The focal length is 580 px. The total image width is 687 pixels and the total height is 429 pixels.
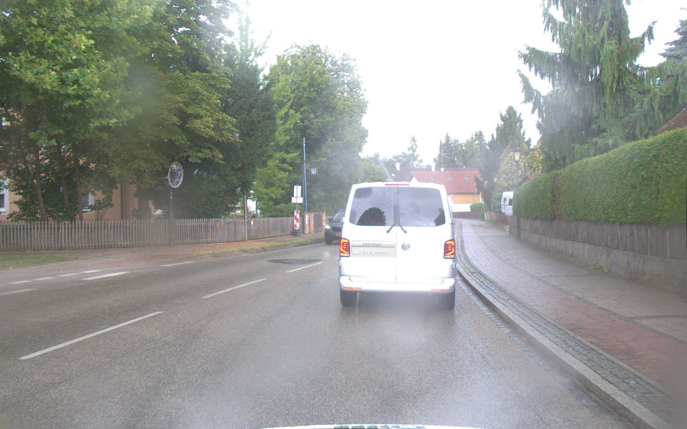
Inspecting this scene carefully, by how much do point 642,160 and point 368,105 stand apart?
4468 centimetres

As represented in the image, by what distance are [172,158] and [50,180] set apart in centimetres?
447

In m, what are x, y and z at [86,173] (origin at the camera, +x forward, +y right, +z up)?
(22.35, -10.15, 1.38)

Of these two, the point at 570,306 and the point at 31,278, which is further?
the point at 31,278

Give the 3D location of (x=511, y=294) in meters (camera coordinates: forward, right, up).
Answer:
(10.13, 2.84, -1.40)

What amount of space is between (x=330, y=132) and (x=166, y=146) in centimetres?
2088

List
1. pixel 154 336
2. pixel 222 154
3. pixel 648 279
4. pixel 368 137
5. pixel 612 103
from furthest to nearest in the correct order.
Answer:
pixel 368 137, pixel 222 154, pixel 612 103, pixel 648 279, pixel 154 336

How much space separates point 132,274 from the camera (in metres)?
13.9

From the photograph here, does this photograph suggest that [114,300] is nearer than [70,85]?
Yes

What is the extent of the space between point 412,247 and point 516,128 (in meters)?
49.6

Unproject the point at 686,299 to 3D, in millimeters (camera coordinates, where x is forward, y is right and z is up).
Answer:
(8685, 5075, -1274)

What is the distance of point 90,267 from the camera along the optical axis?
15125 mm

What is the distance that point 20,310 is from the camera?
888 cm

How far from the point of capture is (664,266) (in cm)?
1043

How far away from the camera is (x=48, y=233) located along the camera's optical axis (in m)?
20.2

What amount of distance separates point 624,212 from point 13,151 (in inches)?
698

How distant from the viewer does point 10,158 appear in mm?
18726

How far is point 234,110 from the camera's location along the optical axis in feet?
76.8

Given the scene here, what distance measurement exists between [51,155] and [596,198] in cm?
1973

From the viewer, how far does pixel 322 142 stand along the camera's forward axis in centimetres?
4472

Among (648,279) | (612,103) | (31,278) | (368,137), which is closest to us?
(648,279)

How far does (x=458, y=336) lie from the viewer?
7.24m

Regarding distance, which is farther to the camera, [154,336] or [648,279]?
[648,279]
